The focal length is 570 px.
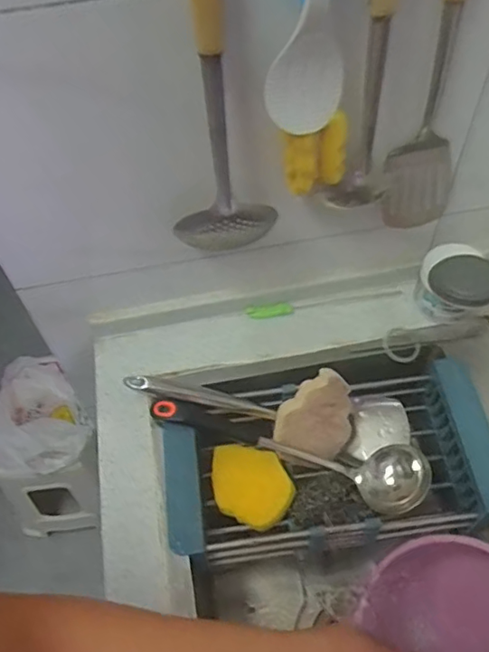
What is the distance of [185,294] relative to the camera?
28.77 inches

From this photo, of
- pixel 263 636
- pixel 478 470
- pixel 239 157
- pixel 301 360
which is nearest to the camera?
pixel 263 636

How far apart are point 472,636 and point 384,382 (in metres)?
0.325

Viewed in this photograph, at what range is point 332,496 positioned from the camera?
26.50 inches

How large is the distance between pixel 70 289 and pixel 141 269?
3.43 inches

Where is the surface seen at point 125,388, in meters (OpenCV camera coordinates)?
(-0.145, 0.076, 0.696)

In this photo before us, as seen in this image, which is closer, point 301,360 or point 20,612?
point 20,612

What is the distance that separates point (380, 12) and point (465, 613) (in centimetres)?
49.7

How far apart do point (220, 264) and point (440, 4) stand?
35.2cm

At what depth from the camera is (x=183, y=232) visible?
0.613 metres

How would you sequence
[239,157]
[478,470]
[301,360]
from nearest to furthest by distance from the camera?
[239,157], [478,470], [301,360]

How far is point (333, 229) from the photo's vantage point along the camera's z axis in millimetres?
704

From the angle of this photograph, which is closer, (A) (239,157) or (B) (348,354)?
(A) (239,157)

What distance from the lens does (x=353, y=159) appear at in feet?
1.816

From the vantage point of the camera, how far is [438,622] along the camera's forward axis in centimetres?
48.4

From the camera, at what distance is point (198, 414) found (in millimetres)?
688

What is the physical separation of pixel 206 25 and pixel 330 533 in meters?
0.505

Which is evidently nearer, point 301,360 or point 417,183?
point 417,183

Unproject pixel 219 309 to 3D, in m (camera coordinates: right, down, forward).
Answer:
(-0.033, -0.021, 0.758)

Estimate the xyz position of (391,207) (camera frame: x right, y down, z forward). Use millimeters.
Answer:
(161, -130, 636)

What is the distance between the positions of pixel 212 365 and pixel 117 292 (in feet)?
0.487

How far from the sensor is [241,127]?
1.801 ft

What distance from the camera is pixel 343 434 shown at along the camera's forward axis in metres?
0.713
